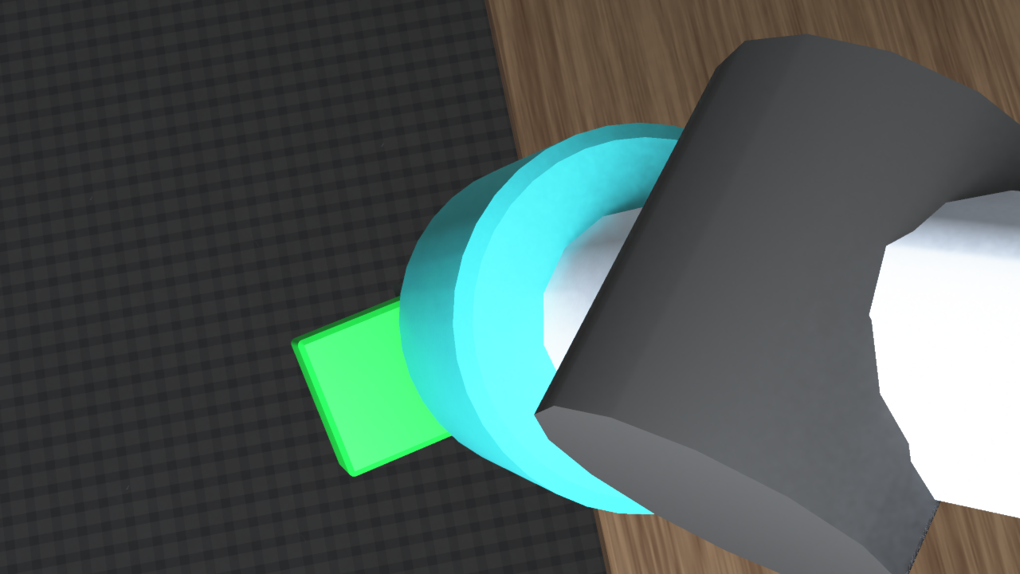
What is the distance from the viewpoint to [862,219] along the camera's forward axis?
0.19 metres

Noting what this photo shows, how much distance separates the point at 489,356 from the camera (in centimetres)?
27.3

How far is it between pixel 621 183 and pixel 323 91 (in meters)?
1.24

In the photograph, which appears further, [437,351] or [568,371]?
[437,351]

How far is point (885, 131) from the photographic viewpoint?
0.627 ft

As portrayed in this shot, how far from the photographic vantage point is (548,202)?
27.6 centimetres

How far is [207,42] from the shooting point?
4.950ft

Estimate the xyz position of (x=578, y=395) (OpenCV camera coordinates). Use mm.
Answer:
(9, 14, 193)

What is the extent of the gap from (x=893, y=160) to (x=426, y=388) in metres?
0.16

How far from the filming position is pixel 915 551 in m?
0.19

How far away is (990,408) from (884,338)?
0.01m

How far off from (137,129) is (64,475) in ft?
1.11

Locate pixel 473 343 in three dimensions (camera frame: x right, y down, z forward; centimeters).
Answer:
(-0.6, 1.0, 27.3)

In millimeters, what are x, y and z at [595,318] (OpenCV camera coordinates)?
(11, 4, 202)

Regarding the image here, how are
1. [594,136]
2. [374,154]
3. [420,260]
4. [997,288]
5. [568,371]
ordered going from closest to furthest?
[997,288], [568,371], [594,136], [420,260], [374,154]

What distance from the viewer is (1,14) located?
4.980 ft

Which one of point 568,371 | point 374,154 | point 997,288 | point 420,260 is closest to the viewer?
point 997,288

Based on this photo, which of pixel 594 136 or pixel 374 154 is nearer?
pixel 594 136

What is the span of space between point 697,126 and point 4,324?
1316mm

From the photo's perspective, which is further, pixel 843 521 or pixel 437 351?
pixel 437 351

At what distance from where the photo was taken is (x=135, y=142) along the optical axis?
4.852ft

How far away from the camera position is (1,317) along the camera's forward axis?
1.43m

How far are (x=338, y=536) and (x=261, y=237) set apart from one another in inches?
11.54
